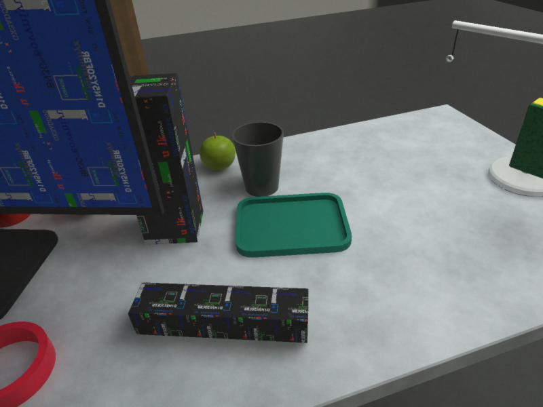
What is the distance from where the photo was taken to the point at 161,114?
0.469 m

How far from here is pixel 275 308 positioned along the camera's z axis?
0.439 metres

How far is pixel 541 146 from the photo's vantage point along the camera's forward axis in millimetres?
499

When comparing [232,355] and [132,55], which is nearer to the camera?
[232,355]

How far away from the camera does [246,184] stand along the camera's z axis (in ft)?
2.173

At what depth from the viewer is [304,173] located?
714mm

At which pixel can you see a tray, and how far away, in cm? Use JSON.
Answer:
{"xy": [292, 225], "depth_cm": 60.1}

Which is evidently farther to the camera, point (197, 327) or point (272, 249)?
point (272, 249)

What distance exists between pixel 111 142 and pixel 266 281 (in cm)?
24.5

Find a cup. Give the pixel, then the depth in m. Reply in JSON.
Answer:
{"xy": [260, 157], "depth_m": 0.611}

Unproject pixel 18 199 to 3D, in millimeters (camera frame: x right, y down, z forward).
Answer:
(-282, -4, 463)

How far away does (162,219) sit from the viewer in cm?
56.0

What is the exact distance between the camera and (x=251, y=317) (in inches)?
16.98

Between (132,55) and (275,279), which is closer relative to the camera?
(275,279)

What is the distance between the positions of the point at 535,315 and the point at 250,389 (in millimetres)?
323

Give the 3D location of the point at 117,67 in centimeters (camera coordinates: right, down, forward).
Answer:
(-13.5, -11.9, 36.3)

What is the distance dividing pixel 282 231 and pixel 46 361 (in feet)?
1.051

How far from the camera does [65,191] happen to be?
17.76 inches

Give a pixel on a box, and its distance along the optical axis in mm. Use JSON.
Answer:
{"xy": [221, 312], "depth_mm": 439}

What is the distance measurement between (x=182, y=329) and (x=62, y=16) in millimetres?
320
